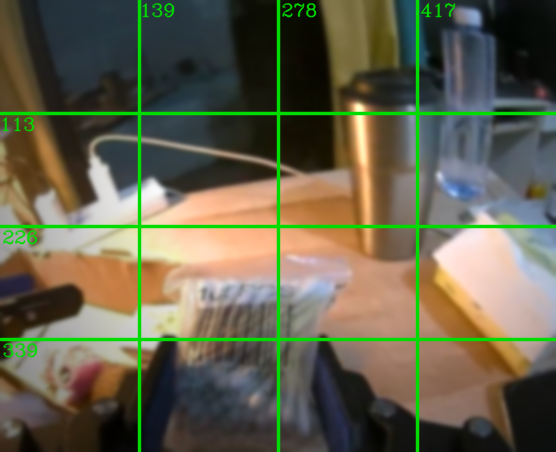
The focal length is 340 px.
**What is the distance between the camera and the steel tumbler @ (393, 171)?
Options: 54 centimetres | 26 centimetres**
26 centimetres

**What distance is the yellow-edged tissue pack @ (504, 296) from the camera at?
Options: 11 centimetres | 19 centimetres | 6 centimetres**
19 centimetres

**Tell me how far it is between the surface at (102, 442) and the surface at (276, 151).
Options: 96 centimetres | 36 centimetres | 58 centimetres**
96 centimetres

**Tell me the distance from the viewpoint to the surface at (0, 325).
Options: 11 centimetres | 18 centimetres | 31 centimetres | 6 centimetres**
11 centimetres

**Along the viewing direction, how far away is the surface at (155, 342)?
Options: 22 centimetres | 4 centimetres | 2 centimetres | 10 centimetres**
22 centimetres

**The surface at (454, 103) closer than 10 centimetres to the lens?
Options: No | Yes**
No

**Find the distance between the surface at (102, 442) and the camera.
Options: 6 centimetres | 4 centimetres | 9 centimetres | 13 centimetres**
6 centimetres

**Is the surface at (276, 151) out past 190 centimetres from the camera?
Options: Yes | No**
No

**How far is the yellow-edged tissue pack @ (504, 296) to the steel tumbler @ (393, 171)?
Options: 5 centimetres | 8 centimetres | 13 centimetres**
13 centimetres

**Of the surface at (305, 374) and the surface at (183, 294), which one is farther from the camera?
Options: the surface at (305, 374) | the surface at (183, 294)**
the surface at (183, 294)

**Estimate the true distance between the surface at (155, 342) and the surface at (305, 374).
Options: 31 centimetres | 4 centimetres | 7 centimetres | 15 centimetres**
15 centimetres

